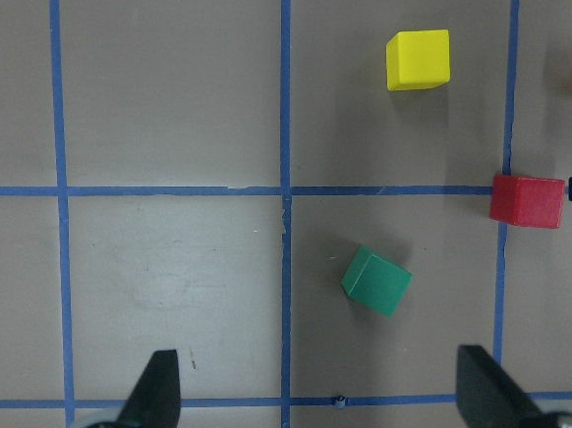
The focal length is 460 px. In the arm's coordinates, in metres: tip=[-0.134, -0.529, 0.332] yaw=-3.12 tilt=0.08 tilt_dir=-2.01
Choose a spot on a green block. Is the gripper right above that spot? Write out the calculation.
Green block: at (375, 281)
Spot straight below the gripper: (281, 234)
Offset right in the image ≈ 0.091 m
Offset up in the image ≈ -0.042 m
Image right, in the arm's axes = (cos(yaw), sin(yaw)) = (cos(-3.12), sin(-3.12)) = (-1.000, -0.022)
Image up, in the arm's axes = (-sin(yaw), cos(yaw)) = (0.022, -1.000)
Move = offset right × image right + offset up × image up = 0.091 × (-1.000, -0.022) + (-0.042) × (0.022, -1.000) = (-0.092, 0.040) m
Goal = tip + move = (-0.134, -0.529) + (-0.092, 0.040) = (-0.226, -0.489) m
Distance to move = √((-0.092)² + 0.040²) = 0.100 m
Lined up (within 0.02 m)? 0.100 ≥ 0.02, so no
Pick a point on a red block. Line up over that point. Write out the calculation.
Red block: at (524, 201)
Spot straight below the gripper: (281, 234)
Offset right in the image ≈ 0.240 m
Offset up in the image ≈ 0.034 m
Image right, in the arm's axes = (cos(yaw), sin(yaw)) = (cos(-3.12), sin(-3.12)) = (-1.000, -0.022)
Image up, in the arm's axes = (-sin(yaw), cos(yaw)) = (0.022, -1.000)
Move = offset right × image right + offset up × image up = 0.240 × (-1.000, -0.022) + 0.034 × (0.022, -1.000) = (-0.239, -0.039) m
Goal = tip + move = (-0.134, -0.529) + (-0.239, -0.039) = (-0.373, -0.568) m
Distance to move = √((-0.239)² + (-0.039)²) = 0.242 m
Already lined up (within 0.02 m)? 0.242 ≥ 0.02, so no
